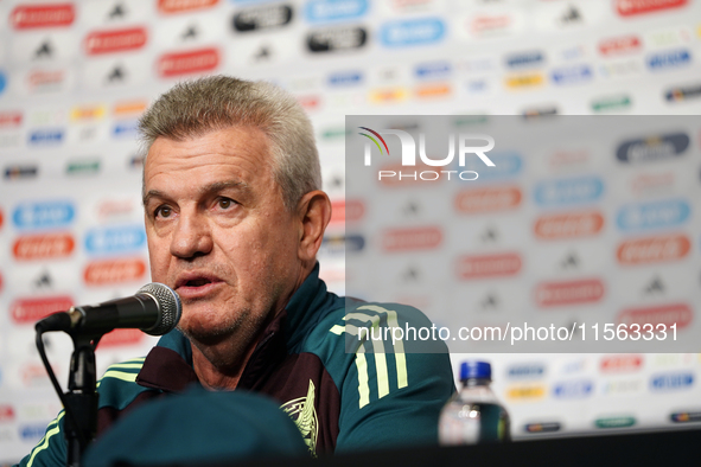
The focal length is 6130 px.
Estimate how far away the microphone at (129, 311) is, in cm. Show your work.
Opposite edges: (37, 322), (178, 322)
Real size parallel to the image plane ≈ 12.3 cm
Size in the image = 178 - 37 = 141 px
Distance from the camera = focal length · real size / size in the image = 6130 · 12.3 / 141 = 534.7 cm
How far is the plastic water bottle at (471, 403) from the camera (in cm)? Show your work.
Opposite edges: (474, 360), (474, 444)
Real size parallel to the image plane ≈ 7.3 cm
Size in the image = 444 - 360 = 84 px
Distance from the camera = focal length · real size / size in the image = 6130 · 7.3 / 84 = 532.7 cm
